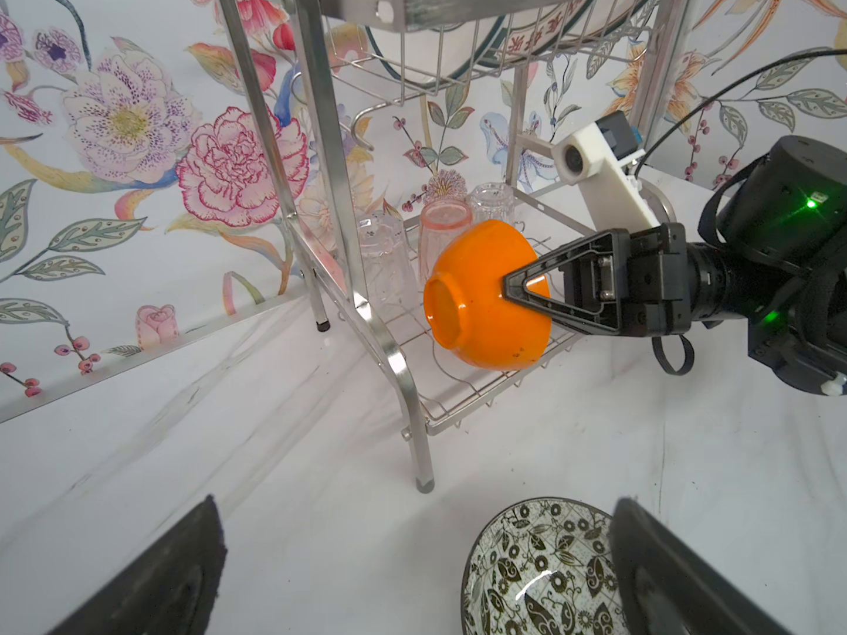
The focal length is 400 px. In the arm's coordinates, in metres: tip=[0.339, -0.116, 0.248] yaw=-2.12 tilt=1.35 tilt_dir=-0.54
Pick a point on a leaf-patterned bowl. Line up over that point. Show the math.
Leaf-patterned bowl: at (541, 584)
Where the gripper would land: below the picture
Error right in the picture ≈ 0.071 m
Error up in the picture ≈ 0.046 m
Picture right, in the arm's axes = (cos(yaw), sin(yaw)) = (cos(-2.12), sin(-2.12)) = (-0.522, -0.853)
Picture up, in the arm's axes = (-sin(yaw), cos(yaw)) = (0.853, -0.522)
Move = error right × picture right + error up × picture up = 0.071 × (-0.522, -0.853) + 0.046 × (0.853, -0.522) = (0.002, -0.085) m
Goal = tip + move = (0.339, -0.116) + (0.002, -0.085) = (0.341, -0.201) m
Distance to move = √(0.002² + (-0.085)²) = 0.085 m
Lined up before the move (within 0.02 m)? 0.085 ≥ 0.02, so no
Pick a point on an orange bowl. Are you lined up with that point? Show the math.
Orange bowl: at (474, 310)
Where the gripper would land: below the picture
Error right in the picture ≈ 0.038 m
Error up in the picture ≈ 0.168 m
Picture right, in the arm's axes = (cos(yaw), sin(yaw)) = (cos(-2.12), sin(-2.12)) = (-0.522, -0.853)
Picture up, in the arm's axes = (-sin(yaw), cos(yaw)) = (0.853, -0.522)
Move = error right × picture right + error up × picture up = 0.038 × (-0.522, -0.853) + 0.168 × (0.853, -0.522) = (0.123, -0.120) m
Goal = tip + move = (0.339, -0.116) + (0.123, -0.120) = (0.462, -0.236) m
Distance to move = √(0.123² + (-0.120)²) = 0.172 m
Lined up (within 0.02 m)? 0.172 ≥ 0.02, so no
